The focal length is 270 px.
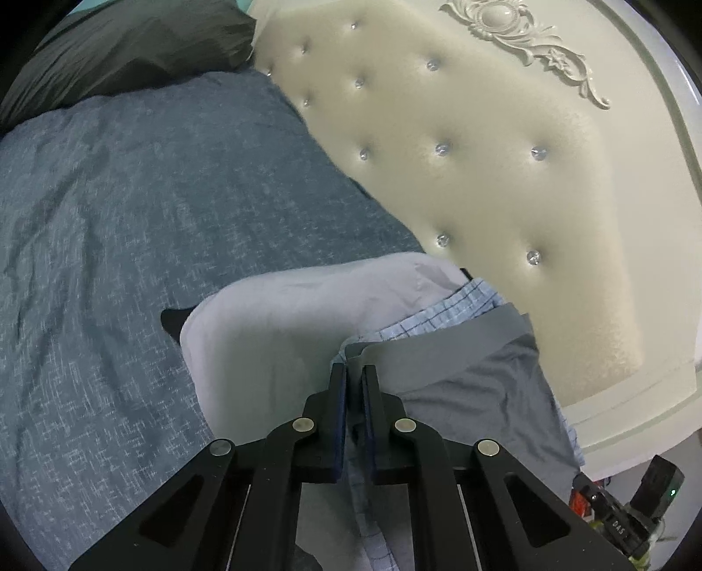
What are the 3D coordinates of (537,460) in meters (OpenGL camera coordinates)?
(0.152, -0.134, -0.151)

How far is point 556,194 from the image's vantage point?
246mm

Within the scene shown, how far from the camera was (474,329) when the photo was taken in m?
0.180

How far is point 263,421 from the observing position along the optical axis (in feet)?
0.410

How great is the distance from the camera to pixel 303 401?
132 mm

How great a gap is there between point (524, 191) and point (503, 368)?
23.9cm

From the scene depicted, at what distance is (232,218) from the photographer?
288 millimetres

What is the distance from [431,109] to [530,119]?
143mm

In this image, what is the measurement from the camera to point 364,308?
16.6 centimetres

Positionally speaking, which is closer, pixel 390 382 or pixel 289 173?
pixel 390 382

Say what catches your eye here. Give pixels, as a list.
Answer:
- lighter grey band (443,352)
- dark pillow (123,48)

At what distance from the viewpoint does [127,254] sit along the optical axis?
0.667 feet

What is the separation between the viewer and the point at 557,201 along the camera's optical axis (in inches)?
9.79

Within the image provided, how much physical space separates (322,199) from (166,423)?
337 millimetres

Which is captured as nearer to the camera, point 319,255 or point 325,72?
point 319,255

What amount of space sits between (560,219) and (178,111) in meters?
0.625

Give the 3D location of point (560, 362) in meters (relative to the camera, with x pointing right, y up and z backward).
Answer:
(0.312, -0.098, -0.306)

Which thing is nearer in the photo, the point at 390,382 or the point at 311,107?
the point at 390,382
